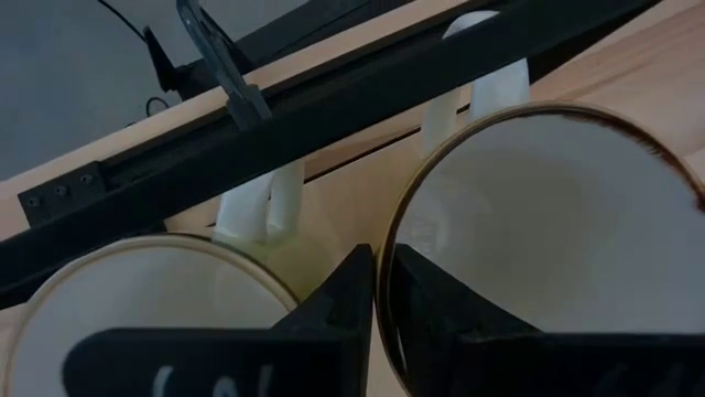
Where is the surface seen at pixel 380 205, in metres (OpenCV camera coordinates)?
(0.015, 0.002, 0.207)

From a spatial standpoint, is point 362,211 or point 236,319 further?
point 362,211

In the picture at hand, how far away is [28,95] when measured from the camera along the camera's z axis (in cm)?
107.8

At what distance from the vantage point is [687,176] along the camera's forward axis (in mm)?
88

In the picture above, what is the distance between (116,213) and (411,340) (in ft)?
0.243

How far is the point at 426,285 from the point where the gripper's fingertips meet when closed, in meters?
0.032

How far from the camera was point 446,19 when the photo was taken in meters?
0.232

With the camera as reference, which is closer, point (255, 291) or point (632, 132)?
point (632, 132)

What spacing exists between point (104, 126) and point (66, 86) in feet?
0.554

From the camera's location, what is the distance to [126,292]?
0.453 feet

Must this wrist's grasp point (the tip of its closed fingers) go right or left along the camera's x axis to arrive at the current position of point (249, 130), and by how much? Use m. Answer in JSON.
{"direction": "left", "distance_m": 0.033}

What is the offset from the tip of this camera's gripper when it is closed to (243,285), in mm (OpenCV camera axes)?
(-54, 13, 30)

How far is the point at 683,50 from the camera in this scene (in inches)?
9.63

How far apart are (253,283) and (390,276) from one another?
0.066 metres

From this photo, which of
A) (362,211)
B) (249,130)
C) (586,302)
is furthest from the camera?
(362,211)

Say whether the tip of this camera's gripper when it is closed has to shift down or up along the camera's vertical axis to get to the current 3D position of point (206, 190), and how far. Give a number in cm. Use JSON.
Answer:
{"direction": "up", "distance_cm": 2.2}

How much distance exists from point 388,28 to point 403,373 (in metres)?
0.215

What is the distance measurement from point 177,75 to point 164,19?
0.656 metres

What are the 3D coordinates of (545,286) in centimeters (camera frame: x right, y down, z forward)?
(5.6, 2.5, 10.4)

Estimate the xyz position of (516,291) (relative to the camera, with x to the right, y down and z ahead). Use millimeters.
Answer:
(48, 27, 106)

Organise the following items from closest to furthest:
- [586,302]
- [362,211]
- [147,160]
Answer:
[586,302]
[362,211]
[147,160]

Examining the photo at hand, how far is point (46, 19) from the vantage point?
1.073 meters

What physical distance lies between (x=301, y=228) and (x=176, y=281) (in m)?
0.081

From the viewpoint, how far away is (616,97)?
247 millimetres

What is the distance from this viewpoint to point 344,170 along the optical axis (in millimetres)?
208

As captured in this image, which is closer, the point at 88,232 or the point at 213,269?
the point at 88,232

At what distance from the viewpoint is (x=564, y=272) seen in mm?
102
